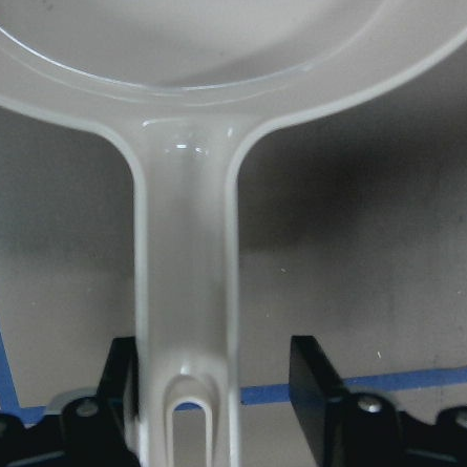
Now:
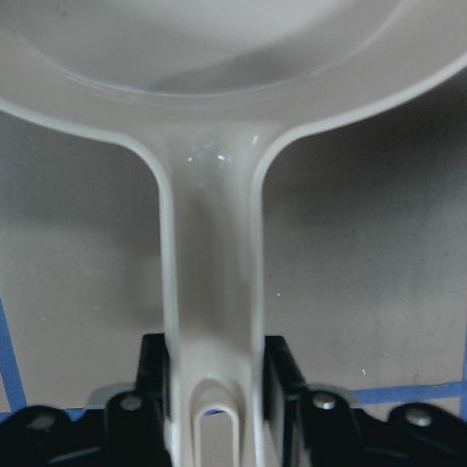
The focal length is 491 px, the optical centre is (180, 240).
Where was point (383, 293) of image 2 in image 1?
[395, 266]
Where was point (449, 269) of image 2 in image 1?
[465, 236]
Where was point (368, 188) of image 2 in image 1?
[373, 150]
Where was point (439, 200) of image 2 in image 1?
[449, 161]
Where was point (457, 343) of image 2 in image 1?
out of view
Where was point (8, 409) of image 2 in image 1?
out of view
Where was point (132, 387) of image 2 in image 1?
on the gripper
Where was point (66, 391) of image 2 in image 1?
[60, 388]
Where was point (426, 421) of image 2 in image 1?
on the gripper
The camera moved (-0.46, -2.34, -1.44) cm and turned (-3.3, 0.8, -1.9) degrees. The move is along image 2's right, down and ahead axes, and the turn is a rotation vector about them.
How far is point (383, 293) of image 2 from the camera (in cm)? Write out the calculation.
Same point in image 1: (395, 266)
Lens distortion: small
Without the rotation = (395, 266) rotated by (3.3, -0.8, 1.9) degrees = (386, 245)
Disparity in y = 245 − 293 = -48 px
Pixels from centre = 245 − 240 = 5 px
Depth = (focal length × move down − pixels from centre × move ahead) ÷ disparity = (491 × (-2.34) − 5 × (-1.44)) ÷ (-48) = (-1148.94 − (-7.2)) ÷ (-48) = -1141.74 ÷ (-48) = 23.8 cm
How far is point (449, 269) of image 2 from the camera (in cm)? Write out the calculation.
Same point in image 1: (465, 236)
Lens distortion: small
Without the rotation = (465, 236) rotated by (3.3, -0.8, 1.9) degrees = (457, 217)
Disparity in y = 217 − 269 = -52 px
Pixels from centre = 217 − 240 = -23 px
Depth = (focal length × move down − pixels from centre × move ahead) ÷ disparity = (491 × (-2.34) − (-23) × (-1.44)) ÷ (-52) = (-1148.94 − 33.12) ÷ (-52) = -1182.06 ÷ (-52) = 22.7 cm
